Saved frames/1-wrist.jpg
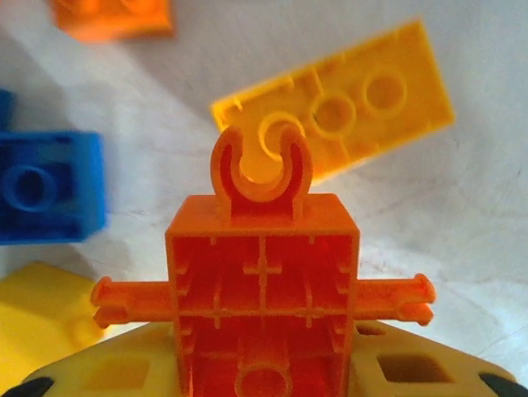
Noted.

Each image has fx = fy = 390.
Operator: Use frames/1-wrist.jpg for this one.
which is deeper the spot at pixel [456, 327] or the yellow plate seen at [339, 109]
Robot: The spot at pixel [456, 327]
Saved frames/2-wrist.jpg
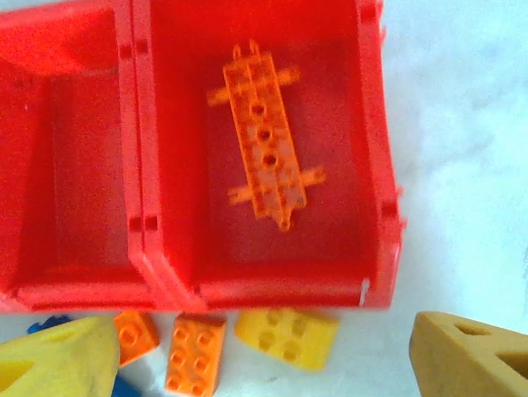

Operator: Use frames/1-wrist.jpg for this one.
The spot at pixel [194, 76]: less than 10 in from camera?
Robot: Yes
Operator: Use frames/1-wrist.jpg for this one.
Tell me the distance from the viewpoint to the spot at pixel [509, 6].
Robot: 5.1 in
